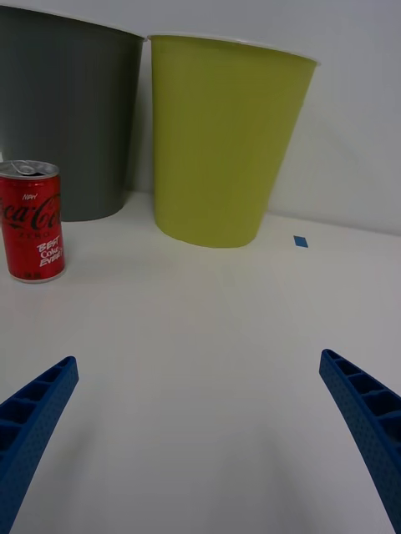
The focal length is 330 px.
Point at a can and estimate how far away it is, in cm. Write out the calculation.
Position in the image: (32, 219)
Edges: (27, 161), (35, 280)
Apparent span = √((35 − 27)² + (280 − 161)²) = 119 px
Actual span ≈ 11.0 cm
Distance = focal length × actual span / apparent span = 330 × 11.0 / 119 = 30.5 cm
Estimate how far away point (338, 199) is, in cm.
55.7
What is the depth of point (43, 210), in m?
0.282
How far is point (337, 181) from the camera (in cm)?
54.1
